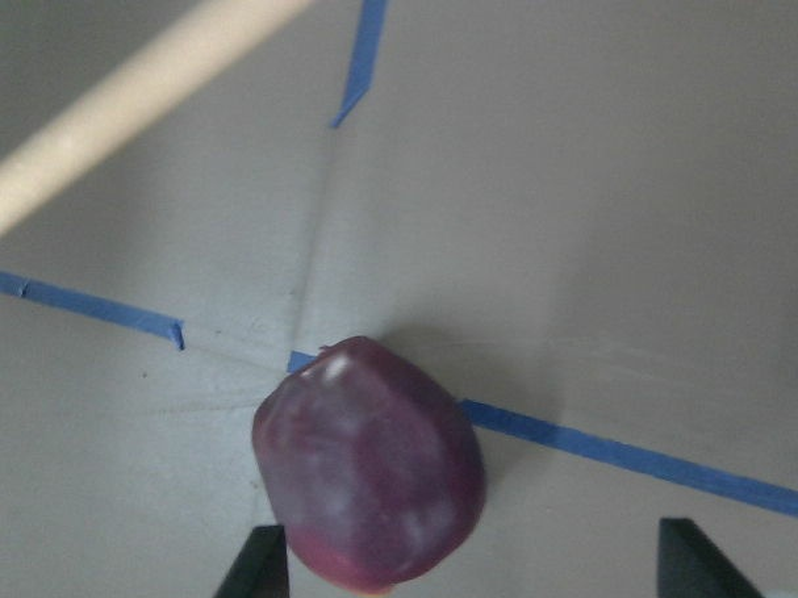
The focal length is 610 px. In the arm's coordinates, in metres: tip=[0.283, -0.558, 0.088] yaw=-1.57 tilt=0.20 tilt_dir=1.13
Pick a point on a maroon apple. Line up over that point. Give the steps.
Maroon apple: at (370, 459)
Spot straight below the gripper: (492, 450)
Offset right in the image ~ -0.039 m
Offset up in the image ~ 0.007 m
Image right, in the arm's axes = (cos(yaw), sin(yaw)) = (cos(-1.57), sin(-1.57)) = (0.001, -1.000)
Image up, in the arm's axes = (-sin(yaw), cos(yaw)) = (1.000, 0.001)
Move = offset right * image right + offset up * image up = -0.039 * (0.001, -1.000) + 0.007 * (1.000, 0.001) = (0.007, 0.039) m
Goal = tip + move = (0.283, -0.558) + (0.007, 0.039) = (0.290, -0.519) m
Distance to move = sqrt(0.007**2 + 0.039**2) = 0.040 m
Lined up before moving (within 0.02 m)? 0.040 >= 0.02, so no
